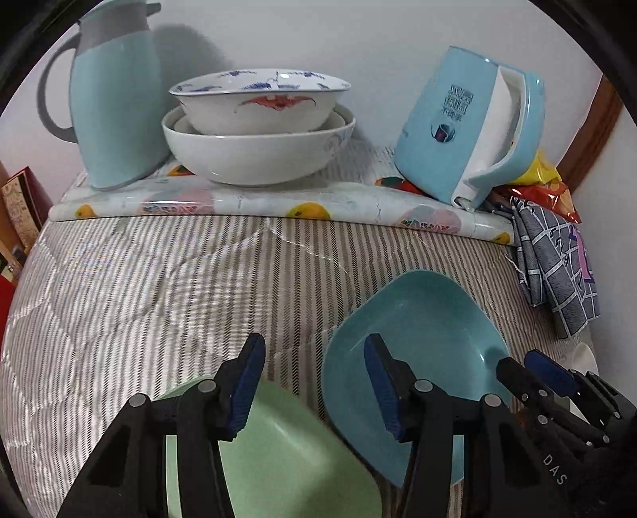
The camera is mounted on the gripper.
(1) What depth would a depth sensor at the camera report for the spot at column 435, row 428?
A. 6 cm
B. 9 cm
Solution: A
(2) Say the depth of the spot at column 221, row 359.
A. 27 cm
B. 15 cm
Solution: B
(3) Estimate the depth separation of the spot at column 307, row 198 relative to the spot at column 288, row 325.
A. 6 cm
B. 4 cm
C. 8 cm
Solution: B
